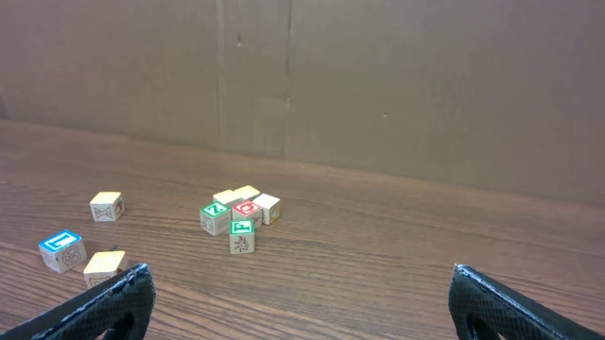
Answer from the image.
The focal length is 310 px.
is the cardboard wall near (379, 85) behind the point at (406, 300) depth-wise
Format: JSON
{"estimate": true}
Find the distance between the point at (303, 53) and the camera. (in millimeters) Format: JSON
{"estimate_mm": 556}
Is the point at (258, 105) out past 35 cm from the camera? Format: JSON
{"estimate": true}
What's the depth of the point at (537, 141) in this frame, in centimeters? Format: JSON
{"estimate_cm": 52.4}
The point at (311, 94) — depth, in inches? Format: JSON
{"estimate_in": 22.9}
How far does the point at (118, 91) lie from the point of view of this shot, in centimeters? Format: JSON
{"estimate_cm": 69.5}
